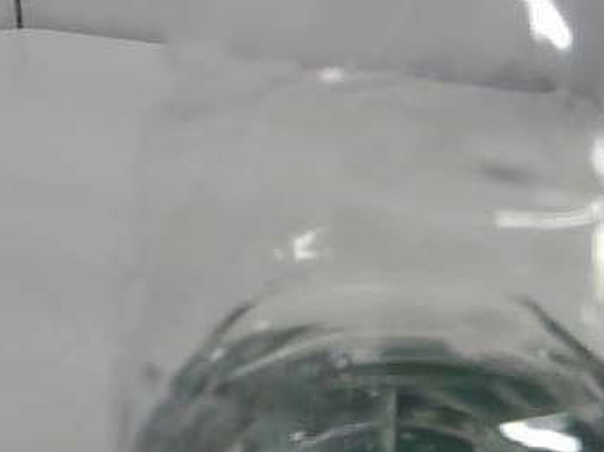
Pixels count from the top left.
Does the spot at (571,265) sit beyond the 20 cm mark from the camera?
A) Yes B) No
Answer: A
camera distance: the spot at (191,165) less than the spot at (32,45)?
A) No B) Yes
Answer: B
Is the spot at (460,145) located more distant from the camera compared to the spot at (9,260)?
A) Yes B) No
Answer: A
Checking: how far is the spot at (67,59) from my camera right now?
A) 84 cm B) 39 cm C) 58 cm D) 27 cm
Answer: C
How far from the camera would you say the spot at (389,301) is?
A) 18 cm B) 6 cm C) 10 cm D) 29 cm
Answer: D
